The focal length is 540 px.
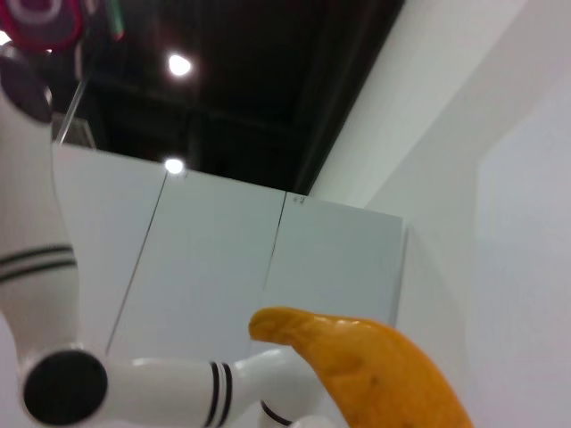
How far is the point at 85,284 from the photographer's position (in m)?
1.364

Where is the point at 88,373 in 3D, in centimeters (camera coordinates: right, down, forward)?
(-16.1, 12.5, 43.2)

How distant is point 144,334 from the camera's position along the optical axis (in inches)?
52.30

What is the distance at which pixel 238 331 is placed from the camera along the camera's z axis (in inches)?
53.37

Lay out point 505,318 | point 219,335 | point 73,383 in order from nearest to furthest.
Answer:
1. point 73,383
2. point 505,318
3. point 219,335

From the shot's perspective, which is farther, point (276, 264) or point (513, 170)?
point (276, 264)

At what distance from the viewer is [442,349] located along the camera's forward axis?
1.103 meters

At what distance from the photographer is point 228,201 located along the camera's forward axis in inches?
58.95

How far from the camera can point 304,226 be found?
4.916 feet

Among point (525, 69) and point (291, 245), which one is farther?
point (291, 245)

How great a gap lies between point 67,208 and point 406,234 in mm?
921

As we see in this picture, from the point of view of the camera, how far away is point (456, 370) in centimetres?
102.3

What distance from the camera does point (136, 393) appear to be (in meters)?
0.440

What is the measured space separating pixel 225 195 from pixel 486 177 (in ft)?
2.333

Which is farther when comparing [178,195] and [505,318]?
[178,195]

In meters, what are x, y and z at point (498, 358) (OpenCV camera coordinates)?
(0.339, 0.233, 0.894)

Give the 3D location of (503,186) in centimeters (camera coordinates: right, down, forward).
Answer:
(39.3, -5.4, 100.9)

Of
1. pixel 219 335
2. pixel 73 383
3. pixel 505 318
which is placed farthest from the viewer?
pixel 219 335

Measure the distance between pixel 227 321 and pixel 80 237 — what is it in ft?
1.442

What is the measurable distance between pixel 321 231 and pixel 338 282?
0.499 ft

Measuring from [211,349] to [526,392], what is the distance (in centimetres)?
76.2

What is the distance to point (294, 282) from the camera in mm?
1427

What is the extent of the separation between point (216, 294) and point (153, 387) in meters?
0.944
